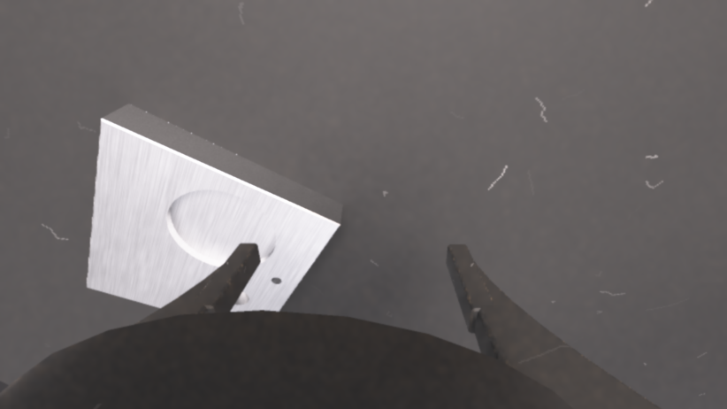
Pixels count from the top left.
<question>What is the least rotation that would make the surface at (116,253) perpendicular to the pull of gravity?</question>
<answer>0°.</answer>
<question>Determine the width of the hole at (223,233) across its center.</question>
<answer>0.048 meters.</answer>
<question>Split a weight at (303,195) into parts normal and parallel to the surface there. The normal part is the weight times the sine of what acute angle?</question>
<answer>0°.</answer>
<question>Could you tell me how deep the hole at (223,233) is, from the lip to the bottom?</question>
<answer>0.003 meters.</answer>
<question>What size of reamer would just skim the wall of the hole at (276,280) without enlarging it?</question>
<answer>0.005 meters.</answer>
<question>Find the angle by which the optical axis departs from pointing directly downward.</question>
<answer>36°.</answer>
